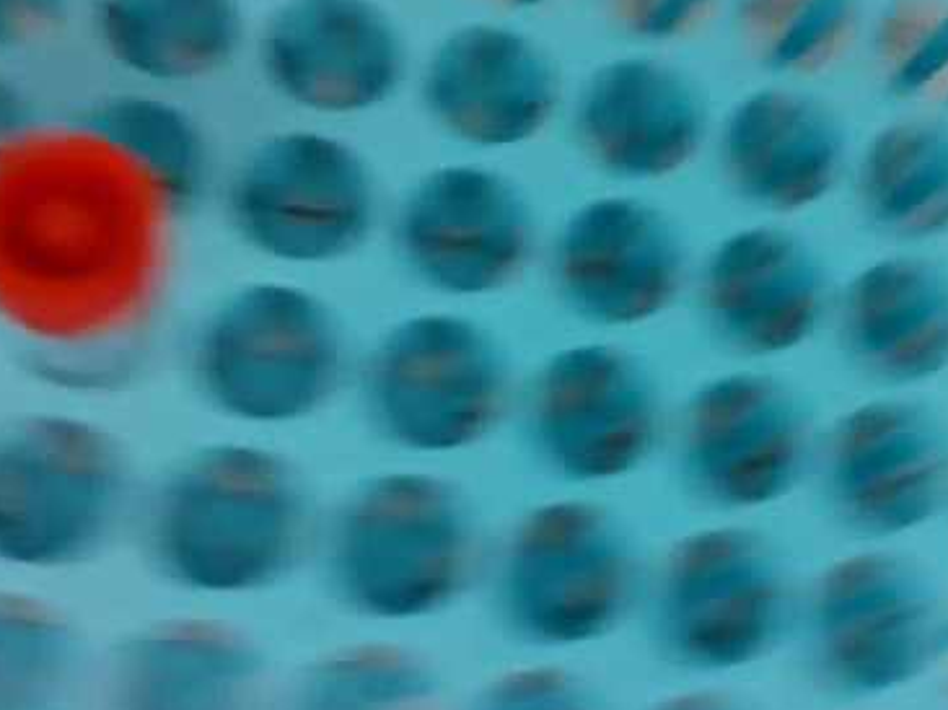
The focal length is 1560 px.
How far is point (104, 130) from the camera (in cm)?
31.5
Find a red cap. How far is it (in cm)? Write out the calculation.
Location: (68, 206)
Edge pixels: (69, 133), (69, 335)
Apparent size = 335 - 133 = 202 px
True size ≈ 3.2 cm
Distance from the camera = focal length × true size / apparent size = 1560 × 3.2 / 202 = 24.7 cm
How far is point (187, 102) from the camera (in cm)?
31.0
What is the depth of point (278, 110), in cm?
30.9
